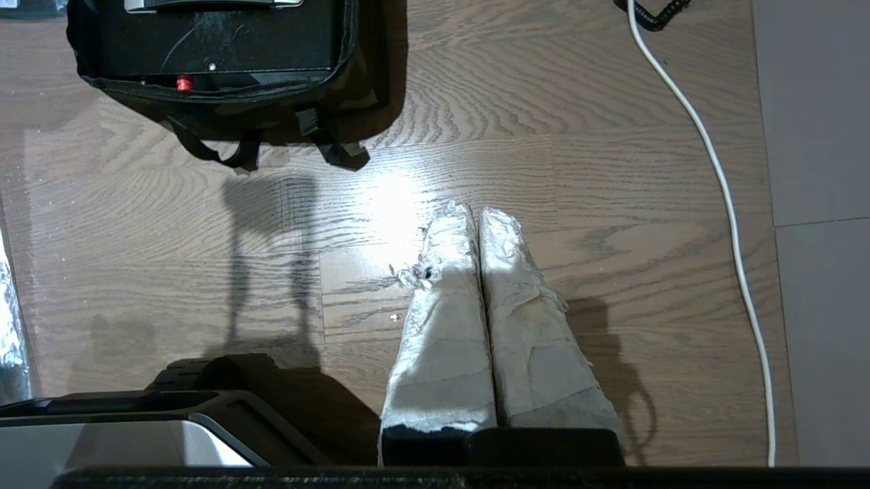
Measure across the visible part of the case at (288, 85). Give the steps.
True size ≈ 36.0 cm
Opposite edges: (90, 85), (406, 85)
Size in pixels = 406 - 90 = 316 px
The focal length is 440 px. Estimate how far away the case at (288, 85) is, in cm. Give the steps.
Depth = focal length * true size / size in pixels = 440 * 36.0 / 316 = 50.1 cm
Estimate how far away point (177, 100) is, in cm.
46.3
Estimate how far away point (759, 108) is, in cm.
56.6
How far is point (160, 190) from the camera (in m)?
0.619
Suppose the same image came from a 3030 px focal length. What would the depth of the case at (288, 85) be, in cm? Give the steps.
Depth = focal length * true size / size in pixels = 3030 * 36.0 / 316 = 345.2 cm
